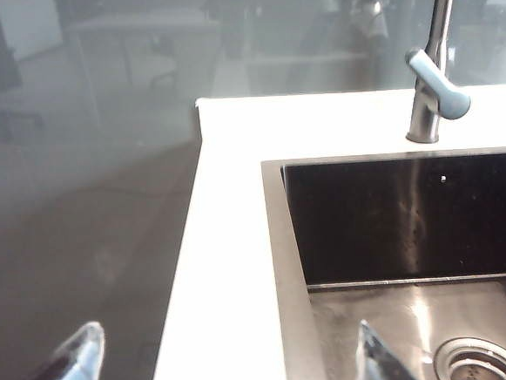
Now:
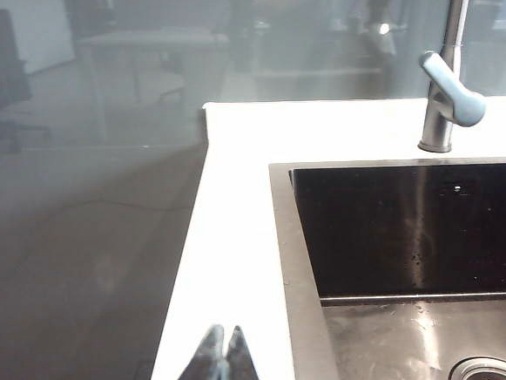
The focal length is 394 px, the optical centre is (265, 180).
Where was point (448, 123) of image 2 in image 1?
[435, 115]
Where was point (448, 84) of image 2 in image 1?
[433, 80]
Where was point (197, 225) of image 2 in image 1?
[193, 226]
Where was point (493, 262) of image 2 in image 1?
[478, 247]
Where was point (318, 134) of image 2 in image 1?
[309, 127]
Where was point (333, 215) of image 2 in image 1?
[325, 208]
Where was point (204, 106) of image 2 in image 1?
[196, 103]
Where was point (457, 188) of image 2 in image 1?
[443, 179]
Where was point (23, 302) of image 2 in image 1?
[28, 296]
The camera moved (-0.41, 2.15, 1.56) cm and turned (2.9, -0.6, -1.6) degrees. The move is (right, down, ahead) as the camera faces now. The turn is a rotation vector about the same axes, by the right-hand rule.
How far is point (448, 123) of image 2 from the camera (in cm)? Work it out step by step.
Match in image 1: (435, 115)
Lens distortion: small
Corrected for the turn = (435, 115) rotated by (-2.9, 0.6, 1.6) degrees = (440, 140)
Disparity in y = 140 - 123 = 17 px
Pixels from centre = 140 - 180 = -40 px
Depth = (focal length × move down - pixels from centre × move ahead) / disparity = (394 × 2.15 - (-40) × 1.56) / 17 = (847.1 - (-62.4)) / 17 = 909.5 / 17 = 53.5 cm
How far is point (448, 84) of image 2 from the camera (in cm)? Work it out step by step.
Match in image 1: (433, 80)
Lens distortion: small
Corrected for the turn = (433, 80) rotated by (-2.9, 0.6, 1.6) degrees = (438, 105)
Disparity in y = 105 - 84 = 21 px
Pixels from centre = 105 - 180 = -75 px
Depth = (focal length × move down - pixels from centre × move ahead) / disparity = (394 × 2.15 - (-75) × 1.56) / 21 = (847.1 - (-117)) / 21 = 964.1 / 21 = 45.9 cm
